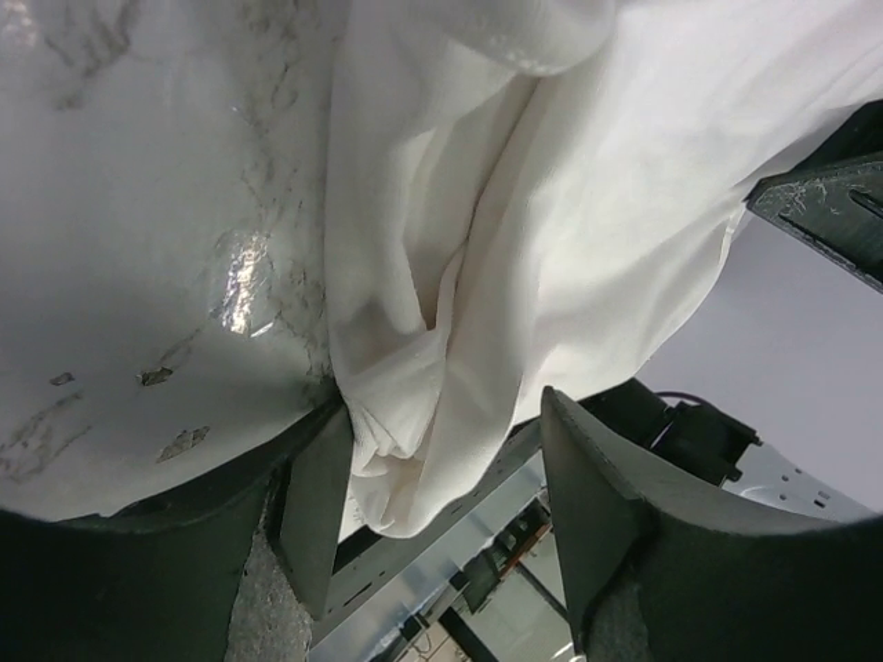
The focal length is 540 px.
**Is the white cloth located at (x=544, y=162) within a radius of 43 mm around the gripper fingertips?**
no

